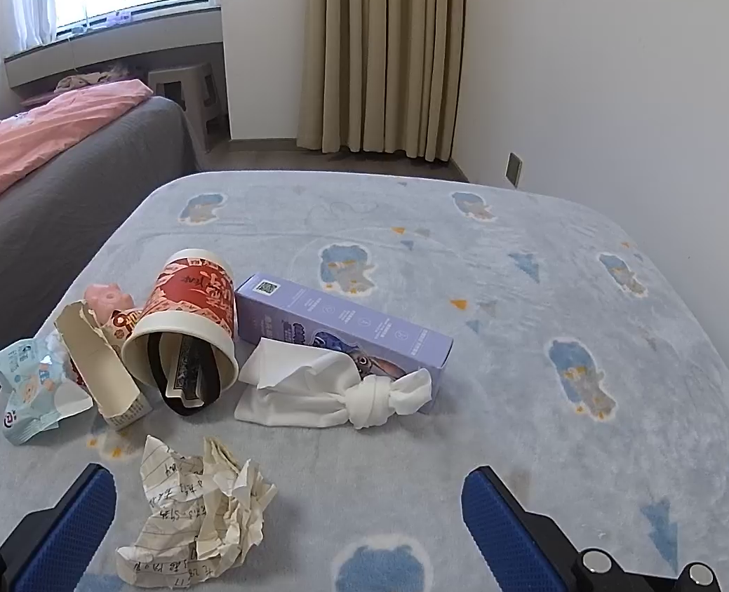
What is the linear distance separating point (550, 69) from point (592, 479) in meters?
1.11

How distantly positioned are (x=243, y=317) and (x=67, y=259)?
0.52 meters

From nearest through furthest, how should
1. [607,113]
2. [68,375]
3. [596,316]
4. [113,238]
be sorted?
[68,375], [596,316], [113,238], [607,113]

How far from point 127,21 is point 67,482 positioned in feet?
8.21

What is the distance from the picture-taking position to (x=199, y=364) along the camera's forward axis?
0.26 meters

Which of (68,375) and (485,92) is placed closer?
(68,375)

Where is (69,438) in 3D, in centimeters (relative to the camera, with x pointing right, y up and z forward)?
(-19.0, -9.0, 22.0)

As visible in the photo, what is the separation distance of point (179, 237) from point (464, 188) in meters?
0.39

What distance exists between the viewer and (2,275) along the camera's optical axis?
449 mm

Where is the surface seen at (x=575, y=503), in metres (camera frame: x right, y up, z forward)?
(0.138, -0.122, 0.224)

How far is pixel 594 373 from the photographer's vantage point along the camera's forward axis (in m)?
0.32

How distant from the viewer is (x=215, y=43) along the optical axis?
1.86 m

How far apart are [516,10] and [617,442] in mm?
1357

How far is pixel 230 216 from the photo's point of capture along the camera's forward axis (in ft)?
1.56

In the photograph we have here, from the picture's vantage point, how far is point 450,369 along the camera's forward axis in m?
0.31

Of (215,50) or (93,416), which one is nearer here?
(93,416)

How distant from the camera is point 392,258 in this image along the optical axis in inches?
16.70

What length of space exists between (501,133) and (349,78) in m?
0.74

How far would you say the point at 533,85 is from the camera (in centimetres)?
109.0

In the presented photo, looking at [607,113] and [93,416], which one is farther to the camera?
[607,113]

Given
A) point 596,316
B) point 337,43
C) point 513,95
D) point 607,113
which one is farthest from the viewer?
point 337,43

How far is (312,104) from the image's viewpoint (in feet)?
5.90

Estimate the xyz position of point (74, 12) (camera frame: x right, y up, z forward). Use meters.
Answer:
(-1.767, 1.993, 1.912)
